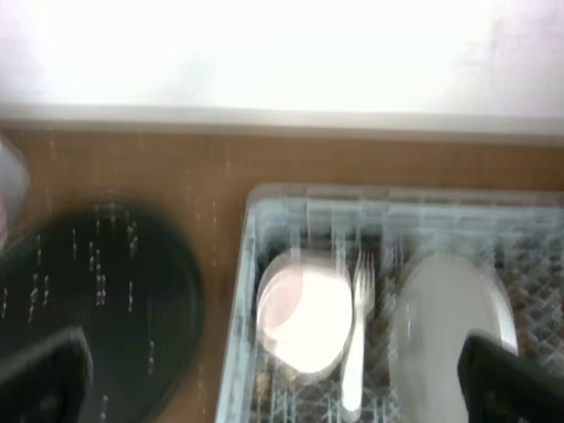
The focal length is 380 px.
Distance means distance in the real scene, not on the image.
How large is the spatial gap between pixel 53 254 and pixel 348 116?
514 millimetres

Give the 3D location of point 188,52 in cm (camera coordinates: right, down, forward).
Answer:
(-13.7, -23.3, 55.3)

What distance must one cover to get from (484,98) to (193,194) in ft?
1.510

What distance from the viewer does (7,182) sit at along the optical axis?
61.1 centimetres

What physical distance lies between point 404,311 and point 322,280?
12.3 cm

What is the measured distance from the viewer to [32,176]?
66.1 cm

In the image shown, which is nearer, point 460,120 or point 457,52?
point 457,52

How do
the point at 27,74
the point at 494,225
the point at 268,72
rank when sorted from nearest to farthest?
the point at 494,225 < the point at 268,72 < the point at 27,74

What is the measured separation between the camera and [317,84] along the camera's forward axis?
0.575m

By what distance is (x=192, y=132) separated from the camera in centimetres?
67.6

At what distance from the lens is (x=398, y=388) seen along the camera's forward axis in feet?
1.422

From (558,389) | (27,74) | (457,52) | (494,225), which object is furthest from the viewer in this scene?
(27,74)

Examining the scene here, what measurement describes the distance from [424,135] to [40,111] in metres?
0.701

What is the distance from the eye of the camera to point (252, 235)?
0.460 metres

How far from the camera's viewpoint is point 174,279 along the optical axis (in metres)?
0.534

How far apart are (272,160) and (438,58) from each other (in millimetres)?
280

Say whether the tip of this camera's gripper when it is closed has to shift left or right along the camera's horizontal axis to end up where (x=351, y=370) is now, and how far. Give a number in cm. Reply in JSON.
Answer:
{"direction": "right", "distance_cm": 8.3}

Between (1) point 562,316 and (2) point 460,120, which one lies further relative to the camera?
(2) point 460,120

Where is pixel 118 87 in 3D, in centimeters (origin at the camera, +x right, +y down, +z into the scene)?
(-27.7, -20.9, 63.2)

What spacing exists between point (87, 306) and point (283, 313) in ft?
0.994

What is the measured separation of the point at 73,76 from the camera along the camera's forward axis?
2.040ft

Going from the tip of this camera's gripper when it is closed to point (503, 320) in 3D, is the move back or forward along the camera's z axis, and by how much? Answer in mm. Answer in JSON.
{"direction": "forward", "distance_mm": 197}

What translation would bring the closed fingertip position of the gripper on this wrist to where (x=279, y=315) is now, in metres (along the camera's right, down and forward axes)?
(0.000, 0.076, 0.312)

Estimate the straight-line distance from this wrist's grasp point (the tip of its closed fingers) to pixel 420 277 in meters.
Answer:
0.368

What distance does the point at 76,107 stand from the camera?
2.250 feet

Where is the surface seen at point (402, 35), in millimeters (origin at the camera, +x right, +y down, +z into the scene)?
(154, -225, 490)
